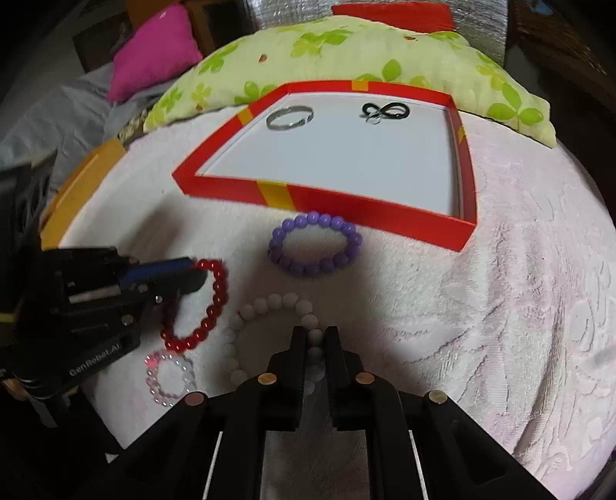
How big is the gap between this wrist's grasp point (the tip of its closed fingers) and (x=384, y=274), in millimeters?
58

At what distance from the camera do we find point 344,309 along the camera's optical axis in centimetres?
13.6

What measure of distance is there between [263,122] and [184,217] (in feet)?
0.579

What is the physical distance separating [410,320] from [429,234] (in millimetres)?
58

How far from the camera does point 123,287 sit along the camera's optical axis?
0.381ft

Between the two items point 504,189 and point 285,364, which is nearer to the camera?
point 285,364

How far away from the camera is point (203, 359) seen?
0.134m

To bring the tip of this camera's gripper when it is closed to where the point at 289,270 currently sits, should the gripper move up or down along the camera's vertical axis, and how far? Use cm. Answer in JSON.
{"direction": "up", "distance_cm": 3.7}

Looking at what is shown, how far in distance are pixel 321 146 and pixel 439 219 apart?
147 millimetres

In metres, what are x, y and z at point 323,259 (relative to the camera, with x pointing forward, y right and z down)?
(0.151, 0.007, -0.007)

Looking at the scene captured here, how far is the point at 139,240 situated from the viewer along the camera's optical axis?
20.5 cm

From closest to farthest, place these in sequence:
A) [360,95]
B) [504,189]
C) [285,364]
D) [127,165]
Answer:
[285,364], [504,189], [360,95], [127,165]

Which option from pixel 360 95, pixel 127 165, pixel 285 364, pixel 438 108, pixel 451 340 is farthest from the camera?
pixel 127 165

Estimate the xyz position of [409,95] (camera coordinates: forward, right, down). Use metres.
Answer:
(0.254, 0.141, -0.256)

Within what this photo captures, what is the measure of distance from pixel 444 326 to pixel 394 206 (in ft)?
0.254

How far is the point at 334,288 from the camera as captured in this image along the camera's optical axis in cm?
14.4

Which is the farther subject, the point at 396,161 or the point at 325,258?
the point at 396,161

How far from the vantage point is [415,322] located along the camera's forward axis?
4.93 inches

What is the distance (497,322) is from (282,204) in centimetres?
17.4

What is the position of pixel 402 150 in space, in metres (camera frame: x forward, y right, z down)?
(0.198, 0.089, -0.119)

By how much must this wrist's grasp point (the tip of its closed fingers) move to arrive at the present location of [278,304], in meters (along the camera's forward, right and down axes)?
(0.013, -0.021, -0.016)

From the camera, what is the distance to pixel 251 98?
1.109 ft

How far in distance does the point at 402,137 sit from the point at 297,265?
0.185m

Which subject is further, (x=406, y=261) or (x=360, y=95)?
(x=360, y=95)

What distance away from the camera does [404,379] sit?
111 mm

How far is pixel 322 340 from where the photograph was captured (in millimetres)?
126

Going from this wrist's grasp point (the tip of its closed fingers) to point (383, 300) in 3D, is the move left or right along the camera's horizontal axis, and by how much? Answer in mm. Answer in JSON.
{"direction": "right", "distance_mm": 41}
